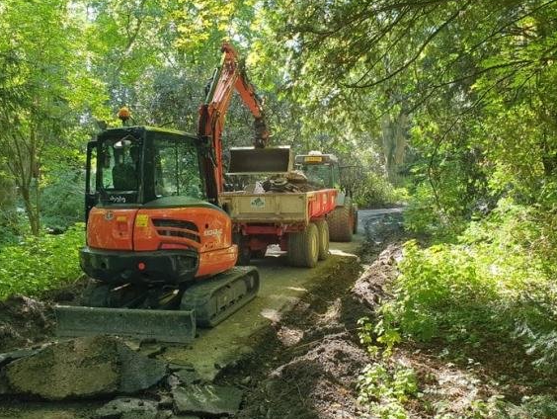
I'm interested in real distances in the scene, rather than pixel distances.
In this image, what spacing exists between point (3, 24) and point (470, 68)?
866 centimetres

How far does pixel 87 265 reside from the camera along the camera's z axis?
6327mm

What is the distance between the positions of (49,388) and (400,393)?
307 cm

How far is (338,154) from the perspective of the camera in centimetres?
3045

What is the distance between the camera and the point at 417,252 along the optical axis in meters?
6.99

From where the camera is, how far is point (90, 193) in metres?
6.68

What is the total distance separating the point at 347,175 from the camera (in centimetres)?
2435

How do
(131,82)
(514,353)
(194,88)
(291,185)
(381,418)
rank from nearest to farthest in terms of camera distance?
1. (381,418)
2. (514,353)
3. (291,185)
4. (194,88)
5. (131,82)

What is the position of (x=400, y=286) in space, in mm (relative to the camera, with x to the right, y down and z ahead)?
(1541, 969, 6312)

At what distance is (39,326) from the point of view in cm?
646

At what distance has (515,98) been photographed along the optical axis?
19.8 feet

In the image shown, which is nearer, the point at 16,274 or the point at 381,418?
the point at 381,418

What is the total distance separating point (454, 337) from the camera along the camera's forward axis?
197 inches

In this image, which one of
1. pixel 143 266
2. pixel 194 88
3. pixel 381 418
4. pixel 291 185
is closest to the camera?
pixel 381 418

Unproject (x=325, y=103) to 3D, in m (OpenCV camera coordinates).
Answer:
(0.58, -1.31, 6.17)

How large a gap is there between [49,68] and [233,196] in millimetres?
4514

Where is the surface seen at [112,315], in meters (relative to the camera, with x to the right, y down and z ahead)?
(-1.99, 1.27, 5.88)

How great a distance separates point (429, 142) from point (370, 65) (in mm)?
4248

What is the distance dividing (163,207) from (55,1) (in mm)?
6754

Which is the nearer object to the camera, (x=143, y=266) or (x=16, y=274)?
(x=143, y=266)

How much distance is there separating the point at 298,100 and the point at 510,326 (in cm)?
342

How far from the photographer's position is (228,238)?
281 inches

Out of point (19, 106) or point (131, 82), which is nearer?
point (19, 106)
